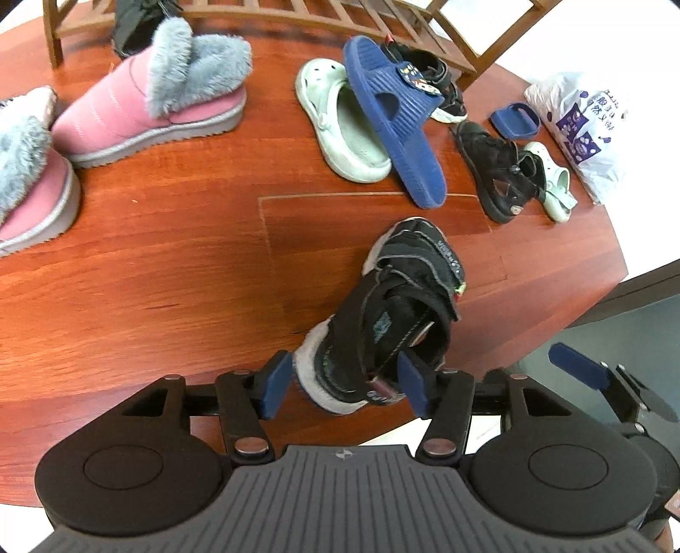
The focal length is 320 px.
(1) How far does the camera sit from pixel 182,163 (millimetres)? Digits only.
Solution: 249
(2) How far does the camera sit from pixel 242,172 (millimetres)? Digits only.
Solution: 272
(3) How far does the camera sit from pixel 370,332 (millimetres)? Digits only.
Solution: 194
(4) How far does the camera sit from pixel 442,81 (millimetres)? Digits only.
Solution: 335
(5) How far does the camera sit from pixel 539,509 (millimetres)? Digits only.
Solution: 37
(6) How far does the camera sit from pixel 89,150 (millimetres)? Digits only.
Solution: 187
